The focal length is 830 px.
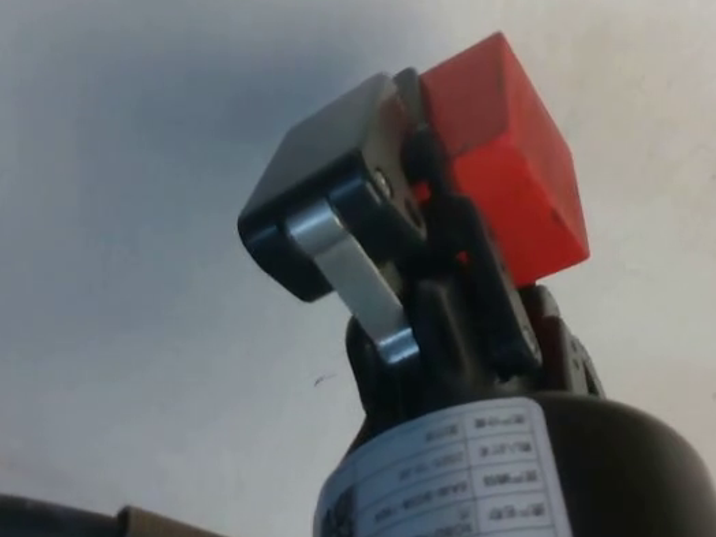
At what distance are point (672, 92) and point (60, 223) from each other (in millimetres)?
276

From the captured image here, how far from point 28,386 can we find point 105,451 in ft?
0.232

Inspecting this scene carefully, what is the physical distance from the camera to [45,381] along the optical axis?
1.522 ft

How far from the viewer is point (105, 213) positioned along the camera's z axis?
38.4cm

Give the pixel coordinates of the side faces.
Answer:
(503, 149)

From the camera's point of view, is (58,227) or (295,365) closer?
(58,227)

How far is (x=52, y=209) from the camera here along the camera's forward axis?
0.382m

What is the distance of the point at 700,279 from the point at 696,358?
0.061 m

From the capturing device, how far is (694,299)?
16.97 inches

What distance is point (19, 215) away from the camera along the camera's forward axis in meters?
0.384

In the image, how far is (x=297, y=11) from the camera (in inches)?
12.62

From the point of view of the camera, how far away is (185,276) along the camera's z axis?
1.352ft

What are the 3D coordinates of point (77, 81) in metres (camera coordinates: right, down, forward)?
(-0.114, -0.076, 0.338)

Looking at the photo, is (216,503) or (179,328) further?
(216,503)

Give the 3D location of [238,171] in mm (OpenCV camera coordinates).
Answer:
(-53, -43, 370)

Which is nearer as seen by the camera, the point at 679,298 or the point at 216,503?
the point at 679,298

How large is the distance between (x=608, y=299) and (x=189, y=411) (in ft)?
0.801

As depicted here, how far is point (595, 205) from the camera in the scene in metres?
0.388
